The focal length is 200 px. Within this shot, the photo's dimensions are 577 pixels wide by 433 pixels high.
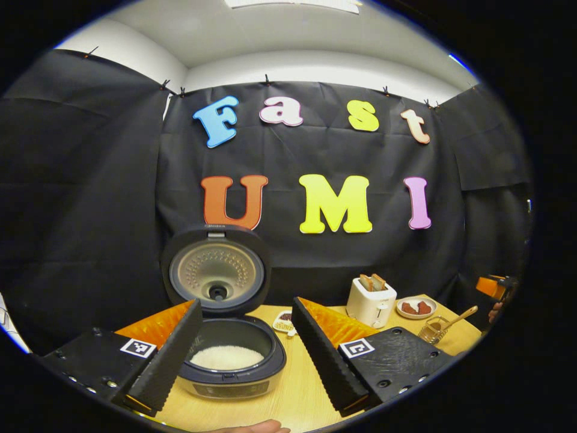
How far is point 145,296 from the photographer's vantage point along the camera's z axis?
2.106 feet

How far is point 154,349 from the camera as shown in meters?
0.051

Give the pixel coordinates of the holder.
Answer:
(431, 330)

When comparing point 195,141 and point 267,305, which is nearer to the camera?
point 267,305

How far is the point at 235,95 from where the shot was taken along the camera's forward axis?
34.68 inches

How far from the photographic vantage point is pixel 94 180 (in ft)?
1.486

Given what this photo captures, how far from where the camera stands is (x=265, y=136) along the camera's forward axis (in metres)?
0.850

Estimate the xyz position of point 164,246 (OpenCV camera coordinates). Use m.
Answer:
(-0.605, 0.170, 0.793)

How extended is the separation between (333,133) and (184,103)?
0.903 m

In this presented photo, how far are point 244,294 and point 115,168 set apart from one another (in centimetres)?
79.3

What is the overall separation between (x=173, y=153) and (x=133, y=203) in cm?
35.4

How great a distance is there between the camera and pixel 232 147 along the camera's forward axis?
0.850 meters

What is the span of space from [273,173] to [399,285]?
0.851 meters

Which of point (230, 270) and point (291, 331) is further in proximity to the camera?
point (291, 331)

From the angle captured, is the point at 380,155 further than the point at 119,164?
Yes

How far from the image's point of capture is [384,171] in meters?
0.808

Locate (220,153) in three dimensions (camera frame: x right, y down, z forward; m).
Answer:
(-0.319, -0.355, 0.847)

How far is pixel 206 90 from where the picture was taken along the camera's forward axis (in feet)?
2.861
